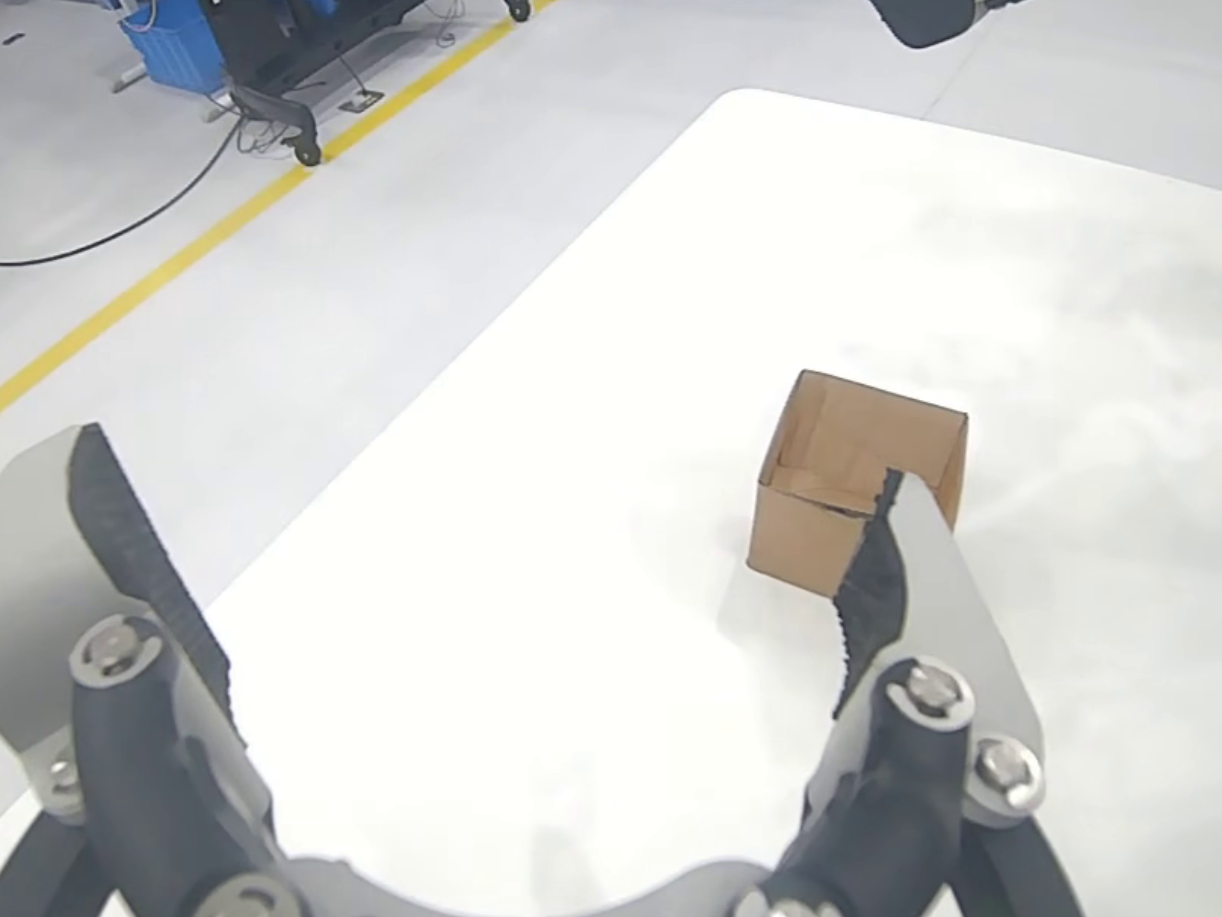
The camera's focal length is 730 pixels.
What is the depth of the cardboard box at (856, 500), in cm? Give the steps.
True span ≈ 11.0 cm
Opposite edges: (829, 596), (887, 392)
Span in pixels = sqrt((887 - 829)^2 + (596 - 392)^2) = 212 px
Distance from the camera = focal length * true span / span in pixels = 730 * 11.0 / 212 = 37.9 cm
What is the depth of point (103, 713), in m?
0.07
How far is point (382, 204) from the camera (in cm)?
187.5
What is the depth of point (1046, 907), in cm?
6.9
